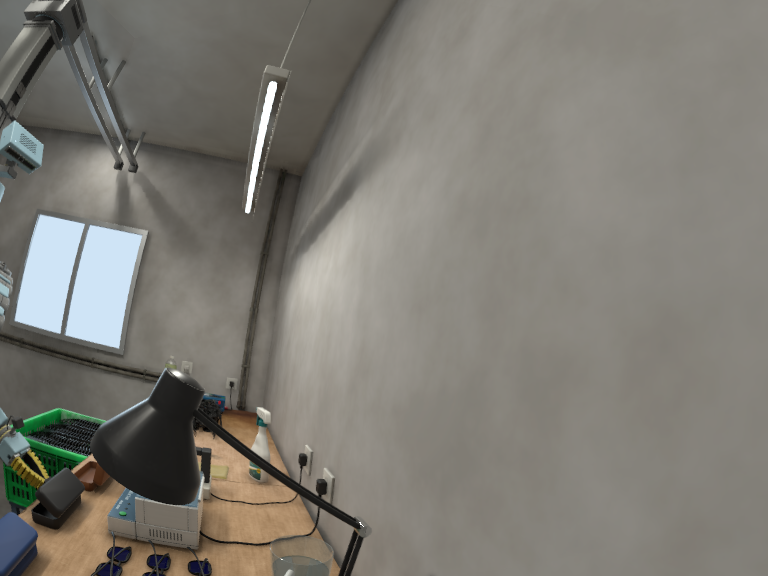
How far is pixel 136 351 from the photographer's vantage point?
2.269 m

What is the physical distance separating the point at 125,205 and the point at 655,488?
126.42 inches

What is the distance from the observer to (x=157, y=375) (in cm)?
228.7

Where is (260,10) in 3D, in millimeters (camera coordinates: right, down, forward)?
(-575, -1291, 1311)

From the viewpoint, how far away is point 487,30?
0.539 metres

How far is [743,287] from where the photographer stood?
165 mm

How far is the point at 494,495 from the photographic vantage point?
1.147ft

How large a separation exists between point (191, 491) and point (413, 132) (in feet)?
2.570

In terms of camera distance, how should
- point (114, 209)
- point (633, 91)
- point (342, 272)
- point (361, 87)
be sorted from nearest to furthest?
point (633, 91)
point (342, 272)
point (361, 87)
point (114, 209)

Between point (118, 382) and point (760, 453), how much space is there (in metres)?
3.060

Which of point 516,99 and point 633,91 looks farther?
point 516,99

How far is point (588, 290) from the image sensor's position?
0.302 metres

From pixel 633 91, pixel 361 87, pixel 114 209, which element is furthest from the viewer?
pixel 114 209

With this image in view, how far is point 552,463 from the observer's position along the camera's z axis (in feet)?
0.962

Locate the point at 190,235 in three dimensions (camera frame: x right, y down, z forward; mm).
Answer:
(-1489, -404, 2555)

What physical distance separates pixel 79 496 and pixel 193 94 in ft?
7.393

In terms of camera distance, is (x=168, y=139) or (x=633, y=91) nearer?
(x=633, y=91)

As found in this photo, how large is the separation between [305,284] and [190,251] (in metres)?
1.432

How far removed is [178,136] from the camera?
2403 mm

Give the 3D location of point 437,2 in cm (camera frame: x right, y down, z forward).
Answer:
(14.8, -79.2, 80.3)

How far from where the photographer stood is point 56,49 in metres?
0.864

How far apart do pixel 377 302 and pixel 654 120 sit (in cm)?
62.7

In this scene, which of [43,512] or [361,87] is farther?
[361,87]
